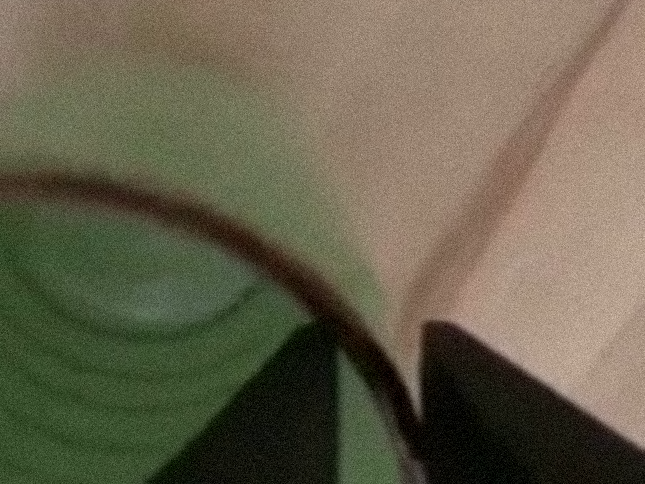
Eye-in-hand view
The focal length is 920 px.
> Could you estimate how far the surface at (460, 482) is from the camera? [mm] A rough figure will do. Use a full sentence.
Relative to the camera, the surface at (460, 482) sits at a depth of 88 mm.
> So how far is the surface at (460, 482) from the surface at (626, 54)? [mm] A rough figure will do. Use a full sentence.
The Euclidean distance from the surface at (460, 482) to the surface at (626, 54) measures 130 mm.
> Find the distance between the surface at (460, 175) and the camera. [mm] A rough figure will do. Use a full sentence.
Seen from the camera, the surface at (460, 175) lies at a depth of 204 mm.
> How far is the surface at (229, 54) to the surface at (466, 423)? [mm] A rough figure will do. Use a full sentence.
A straight line from the surface at (229, 54) to the surface at (466, 423) would be 121 mm long.
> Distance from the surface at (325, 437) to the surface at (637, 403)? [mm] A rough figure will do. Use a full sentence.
A string stretched from the surface at (637, 403) to the surface at (325, 437) would measure 184 mm.
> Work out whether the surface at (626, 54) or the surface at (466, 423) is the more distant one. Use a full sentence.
Measured from the camera, the farther of the surface at (626, 54) and the surface at (466, 423) is the surface at (626, 54).
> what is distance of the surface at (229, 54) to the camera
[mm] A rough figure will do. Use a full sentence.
The distance from the camera to the surface at (229, 54) is 187 mm.
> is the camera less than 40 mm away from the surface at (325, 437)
no
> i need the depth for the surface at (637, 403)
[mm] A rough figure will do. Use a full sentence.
The estimated depth of the surface at (637, 403) from the camera is 244 mm.
